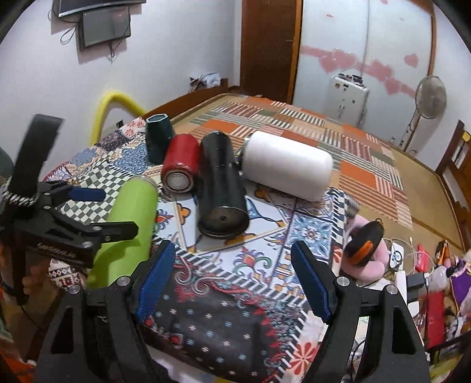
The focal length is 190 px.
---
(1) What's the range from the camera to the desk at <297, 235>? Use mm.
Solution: 244 mm
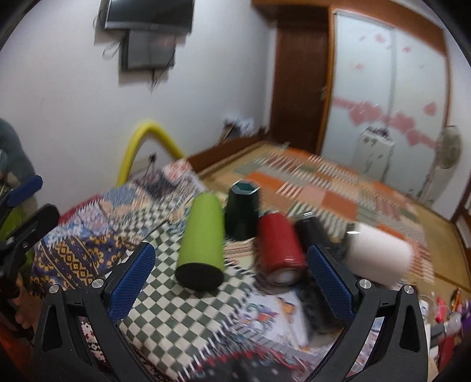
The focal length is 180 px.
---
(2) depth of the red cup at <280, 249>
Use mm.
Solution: 229 mm
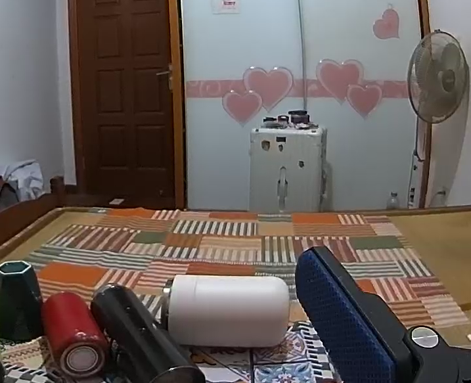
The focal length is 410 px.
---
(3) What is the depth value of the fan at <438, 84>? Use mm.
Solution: 1696 mm
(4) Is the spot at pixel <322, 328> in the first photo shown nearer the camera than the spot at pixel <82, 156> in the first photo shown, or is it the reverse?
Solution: the spot at pixel <322, 328> in the first photo shown
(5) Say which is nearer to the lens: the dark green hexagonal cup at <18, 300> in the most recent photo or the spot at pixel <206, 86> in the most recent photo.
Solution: the dark green hexagonal cup at <18, 300> in the most recent photo
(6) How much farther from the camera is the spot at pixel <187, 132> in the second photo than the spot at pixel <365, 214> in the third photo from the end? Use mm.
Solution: 1027 mm
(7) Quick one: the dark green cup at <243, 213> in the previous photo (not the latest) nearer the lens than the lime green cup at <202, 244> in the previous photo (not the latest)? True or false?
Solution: false
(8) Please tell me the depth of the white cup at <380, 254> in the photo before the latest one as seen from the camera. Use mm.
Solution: 192 mm
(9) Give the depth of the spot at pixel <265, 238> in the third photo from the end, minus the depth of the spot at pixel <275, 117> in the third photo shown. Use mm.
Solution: -1862 mm
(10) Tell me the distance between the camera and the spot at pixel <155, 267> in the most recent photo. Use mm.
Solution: 1094 mm
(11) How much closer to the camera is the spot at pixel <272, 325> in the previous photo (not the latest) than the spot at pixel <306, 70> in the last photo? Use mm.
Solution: 2026 mm
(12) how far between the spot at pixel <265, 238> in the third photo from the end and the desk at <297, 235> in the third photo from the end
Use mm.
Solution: 47 mm
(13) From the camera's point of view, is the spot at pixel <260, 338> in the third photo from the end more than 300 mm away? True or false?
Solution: false
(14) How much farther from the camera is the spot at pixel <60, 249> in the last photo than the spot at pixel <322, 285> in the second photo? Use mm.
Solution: 1074 mm
